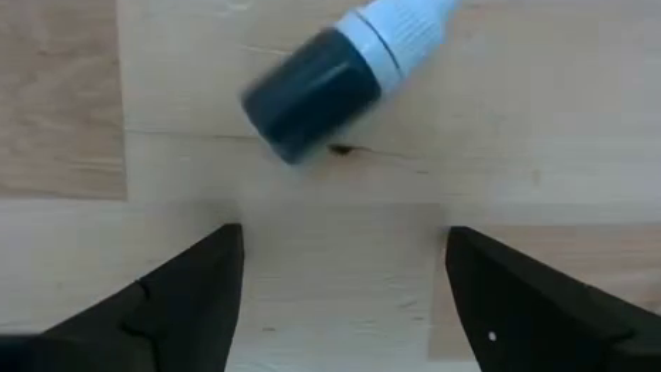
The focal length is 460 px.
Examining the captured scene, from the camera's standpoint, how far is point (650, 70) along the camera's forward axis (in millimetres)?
110

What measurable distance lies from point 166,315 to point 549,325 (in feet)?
0.185

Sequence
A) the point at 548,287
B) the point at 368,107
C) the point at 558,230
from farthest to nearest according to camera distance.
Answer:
1. the point at 558,230
2. the point at 368,107
3. the point at 548,287

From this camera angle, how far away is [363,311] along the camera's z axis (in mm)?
118

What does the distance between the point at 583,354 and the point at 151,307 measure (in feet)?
0.198

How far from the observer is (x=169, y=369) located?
6.4 centimetres

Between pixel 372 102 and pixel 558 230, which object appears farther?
pixel 558 230

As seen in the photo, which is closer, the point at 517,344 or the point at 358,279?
the point at 517,344

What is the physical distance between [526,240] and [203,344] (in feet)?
0.269

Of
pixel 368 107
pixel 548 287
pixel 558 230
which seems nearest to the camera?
pixel 548 287

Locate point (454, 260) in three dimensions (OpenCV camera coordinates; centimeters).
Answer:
(2.8, 1.7, 10.6)

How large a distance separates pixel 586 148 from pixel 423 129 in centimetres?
4.1

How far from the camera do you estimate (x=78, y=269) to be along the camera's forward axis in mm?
106

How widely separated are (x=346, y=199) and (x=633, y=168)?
71 mm

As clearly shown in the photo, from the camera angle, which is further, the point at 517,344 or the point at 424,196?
the point at 424,196

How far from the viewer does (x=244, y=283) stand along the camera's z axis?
112 mm

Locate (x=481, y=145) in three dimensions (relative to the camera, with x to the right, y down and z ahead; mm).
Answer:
(35, -10, 110)

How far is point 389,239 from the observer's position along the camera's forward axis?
0.373 feet

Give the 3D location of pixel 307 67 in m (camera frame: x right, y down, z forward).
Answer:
(-0.005, -0.024, 0.091)

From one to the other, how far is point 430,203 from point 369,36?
0.141 ft

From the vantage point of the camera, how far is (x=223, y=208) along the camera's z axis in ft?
0.350

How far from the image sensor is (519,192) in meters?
0.114

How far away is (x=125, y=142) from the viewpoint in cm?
10.0
